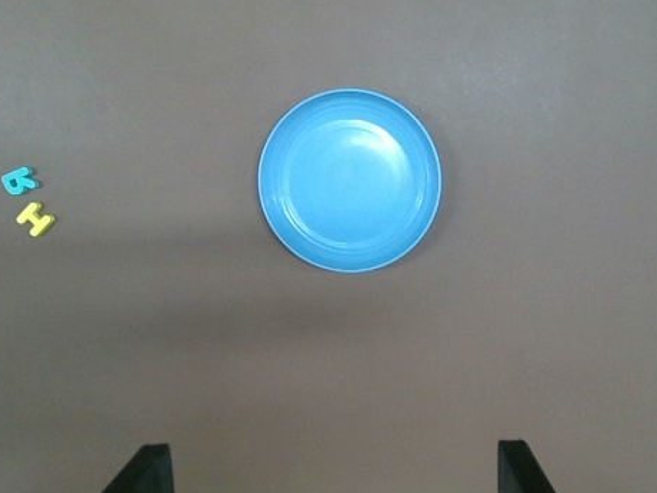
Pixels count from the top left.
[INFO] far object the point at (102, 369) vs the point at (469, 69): point at (102, 369)
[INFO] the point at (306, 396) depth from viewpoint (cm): 66.9
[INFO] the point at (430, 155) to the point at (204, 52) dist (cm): 26.8
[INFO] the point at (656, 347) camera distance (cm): 61.3
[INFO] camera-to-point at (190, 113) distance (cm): 62.3
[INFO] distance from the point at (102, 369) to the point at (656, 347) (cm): 66.1
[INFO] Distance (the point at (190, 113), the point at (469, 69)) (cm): 30.8
